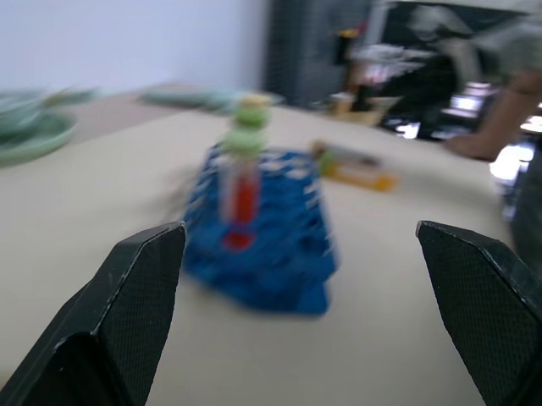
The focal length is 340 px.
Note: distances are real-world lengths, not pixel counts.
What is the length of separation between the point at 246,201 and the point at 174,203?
0.13 m

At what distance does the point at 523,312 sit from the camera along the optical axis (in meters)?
0.06

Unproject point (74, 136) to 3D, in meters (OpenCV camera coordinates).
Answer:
(-0.304, -0.106, 0.517)

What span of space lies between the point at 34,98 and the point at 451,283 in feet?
1.90

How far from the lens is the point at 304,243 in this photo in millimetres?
280

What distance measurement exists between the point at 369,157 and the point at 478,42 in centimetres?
19.5

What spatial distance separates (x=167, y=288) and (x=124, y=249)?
0.02 metres

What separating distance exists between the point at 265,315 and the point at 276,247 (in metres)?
0.05

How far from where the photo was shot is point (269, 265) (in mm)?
245

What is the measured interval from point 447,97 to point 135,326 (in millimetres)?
446

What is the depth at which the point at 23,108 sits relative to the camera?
1.473 ft

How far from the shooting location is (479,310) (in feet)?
0.23

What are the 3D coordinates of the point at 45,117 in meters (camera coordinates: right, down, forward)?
(-0.325, -0.127, 0.478)

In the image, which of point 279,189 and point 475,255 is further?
point 279,189

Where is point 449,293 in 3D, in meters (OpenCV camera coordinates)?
(0.045, 0.022, 0.084)

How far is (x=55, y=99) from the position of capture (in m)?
0.48

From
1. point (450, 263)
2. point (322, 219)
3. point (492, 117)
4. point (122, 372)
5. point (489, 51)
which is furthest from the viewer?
point (492, 117)

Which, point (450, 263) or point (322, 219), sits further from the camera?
point (322, 219)

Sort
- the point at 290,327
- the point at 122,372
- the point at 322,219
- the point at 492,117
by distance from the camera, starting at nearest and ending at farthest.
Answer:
1. the point at 122,372
2. the point at 290,327
3. the point at 322,219
4. the point at 492,117

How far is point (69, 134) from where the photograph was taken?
483 millimetres

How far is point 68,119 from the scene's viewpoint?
1.684 ft

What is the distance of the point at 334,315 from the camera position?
0.862ft
